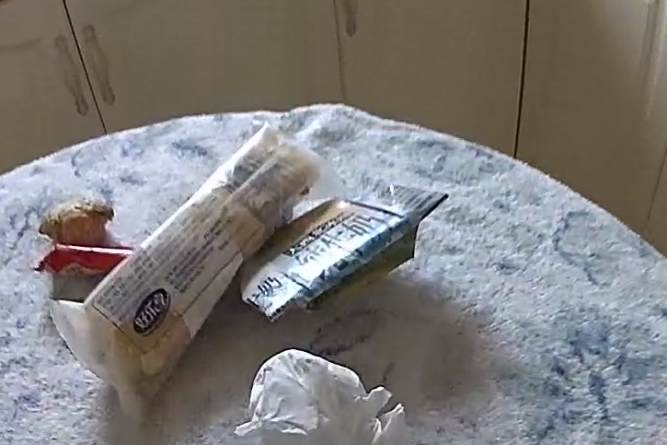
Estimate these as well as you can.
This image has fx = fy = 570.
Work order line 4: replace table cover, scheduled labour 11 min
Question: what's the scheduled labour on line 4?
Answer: 11 min

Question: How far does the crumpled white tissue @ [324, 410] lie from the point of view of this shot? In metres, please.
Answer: 0.159 m.

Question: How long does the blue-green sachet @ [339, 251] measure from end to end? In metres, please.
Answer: 0.084 m.

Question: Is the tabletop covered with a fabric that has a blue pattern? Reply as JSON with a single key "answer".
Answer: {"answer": "yes"}

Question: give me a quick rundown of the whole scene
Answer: A rounded table with a white and blue mottled cloth holds a long clear package, a blue-green packet, a small red and white item, a brown lumpy object and a crumpled white tissue. The long package lies diagonally with the packet beside it, and the tissue is nearest the camera. Pale cabinet-like panels are behind the table.

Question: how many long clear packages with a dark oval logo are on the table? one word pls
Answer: One

